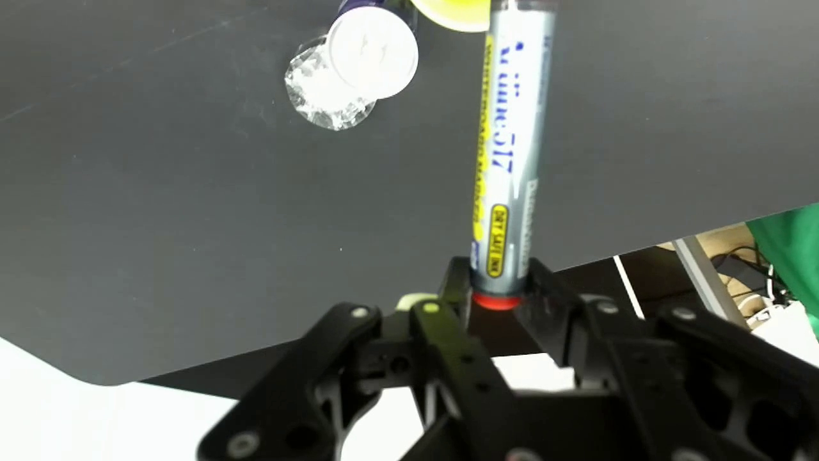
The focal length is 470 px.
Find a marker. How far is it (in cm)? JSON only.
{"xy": [512, 141], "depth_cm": 13.6}
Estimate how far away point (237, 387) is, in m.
1.061
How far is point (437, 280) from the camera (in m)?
0.555
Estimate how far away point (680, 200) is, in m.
0.462
